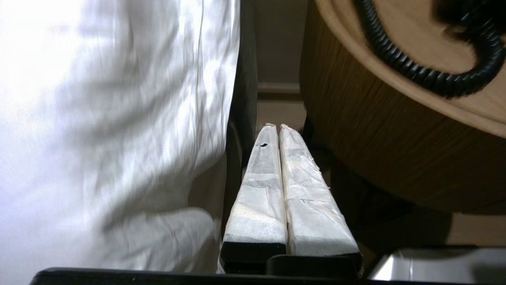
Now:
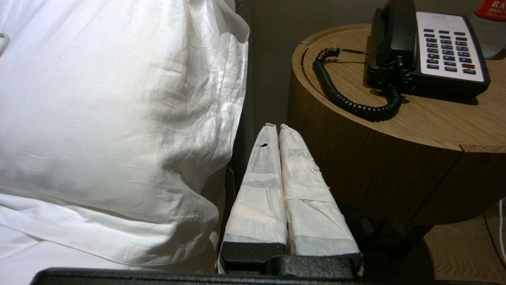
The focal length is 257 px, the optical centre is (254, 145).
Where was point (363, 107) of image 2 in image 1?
[437, 74]
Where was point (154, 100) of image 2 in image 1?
[69, 108]
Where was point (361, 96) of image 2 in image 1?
[427, 45]
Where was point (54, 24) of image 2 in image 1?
out of view
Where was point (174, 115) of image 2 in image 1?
[117, 121]
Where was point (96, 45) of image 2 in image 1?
out of view
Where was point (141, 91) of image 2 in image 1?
[37, 92]
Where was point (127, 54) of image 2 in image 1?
out of view
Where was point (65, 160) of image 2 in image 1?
out of view
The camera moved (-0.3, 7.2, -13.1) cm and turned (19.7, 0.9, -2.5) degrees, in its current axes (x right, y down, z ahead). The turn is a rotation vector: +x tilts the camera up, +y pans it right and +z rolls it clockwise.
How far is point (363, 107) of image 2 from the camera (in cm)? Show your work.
Same point in image 1: (437, 74)
Lens distortion: small
With the camera's turn undone = (437, 74) rotated by (-19.7, -0.9, 2.5) degrees = (427, 172)
Parallax in y = 172 - 107 = 65 px
Pixels from centre = 172 - 145 = 27 px
Depth = (focal length * move down - pixels from centre * move ahead) / parallax = (257 * 7.2 - 27 * (-13.1)) / 65 = (1850.4 - (-353.7)) / 65 = 2204.1 / 65 = 33.9 cm
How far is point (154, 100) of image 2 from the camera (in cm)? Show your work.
Same point in image 1: (69, 108)
Lens distortion: small
With the camera's turn undone = (69, 108) rotated by (-19.7, -0.9, 2.5) degrees = (62, 189)
Parallax in x = 62 - 154 = -92 px
Pixels from centre = 62 - 254 = -192 px
Depth = (focal length * move right - pixels from centre * move ahead) / parallax = (257 * (-0.3) - (-192) * (-13.1)) / (-92) = (-77.1 - 2515.2) / (-92) = -2592.3 / (-92) = 28.2 cm
